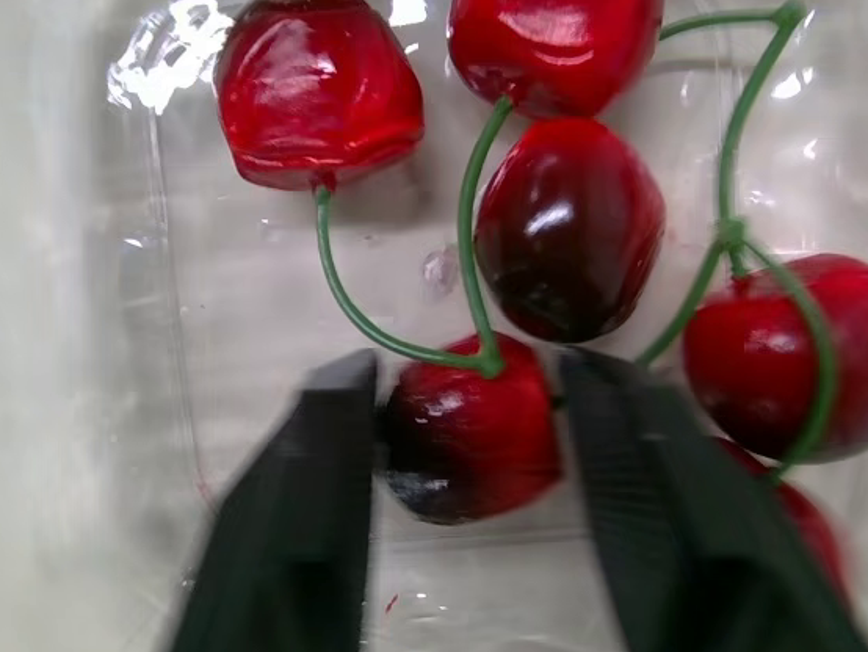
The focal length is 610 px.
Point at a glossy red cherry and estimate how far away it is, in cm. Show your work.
Position in the image: (318, 93)
Edges: (218, 102), (413, 75)
Size in pixels = √((413 - 218)² + (102 - 75)²) = 197 px
Actual size ≈ 2.9 cm
Distance from the camera = focal length × actual size / size in pixels = 610 × 2.9 / 197 = 9.0 cm
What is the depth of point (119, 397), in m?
0.114
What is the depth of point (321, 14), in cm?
8.6
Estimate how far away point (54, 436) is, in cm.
11.5
